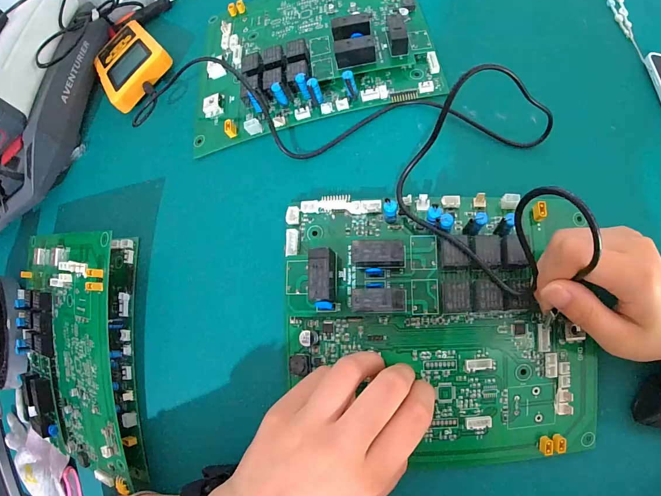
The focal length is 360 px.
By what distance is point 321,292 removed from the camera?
0.196 meters

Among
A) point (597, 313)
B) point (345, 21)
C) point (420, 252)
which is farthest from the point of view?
point (345, 21)

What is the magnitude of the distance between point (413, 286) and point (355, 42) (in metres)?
0.174

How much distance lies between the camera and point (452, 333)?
203 mm

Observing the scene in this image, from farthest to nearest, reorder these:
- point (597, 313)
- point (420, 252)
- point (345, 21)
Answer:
1. point (345, 21)
2. point (420, 252)
3. point (597, 313)

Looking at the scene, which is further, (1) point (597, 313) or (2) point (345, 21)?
(2) point (345, 21)

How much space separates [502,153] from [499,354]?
0.138 meters

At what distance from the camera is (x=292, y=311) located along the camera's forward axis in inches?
8.71

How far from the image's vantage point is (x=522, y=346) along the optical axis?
191 mm

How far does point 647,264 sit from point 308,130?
23.1 cm

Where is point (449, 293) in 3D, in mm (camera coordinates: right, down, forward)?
(67, 26, 193)

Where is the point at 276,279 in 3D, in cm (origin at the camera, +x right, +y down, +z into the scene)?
(-3.6, 2.0, 23.6)

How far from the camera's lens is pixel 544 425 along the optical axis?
0.175 metres

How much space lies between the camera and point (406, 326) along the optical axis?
0.690 ft

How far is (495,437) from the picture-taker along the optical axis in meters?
0.182

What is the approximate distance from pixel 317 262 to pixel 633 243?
0.558 feet

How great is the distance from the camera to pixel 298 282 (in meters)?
0.221

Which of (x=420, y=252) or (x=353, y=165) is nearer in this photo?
(x=420, y=252)

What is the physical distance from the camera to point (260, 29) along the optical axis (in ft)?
0.931

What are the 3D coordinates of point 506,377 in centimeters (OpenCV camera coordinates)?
(10.5, 8.0, 18.8)

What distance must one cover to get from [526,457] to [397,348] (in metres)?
0.114

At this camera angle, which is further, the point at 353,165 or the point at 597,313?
the point at 353,165

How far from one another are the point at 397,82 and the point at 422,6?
99 mm
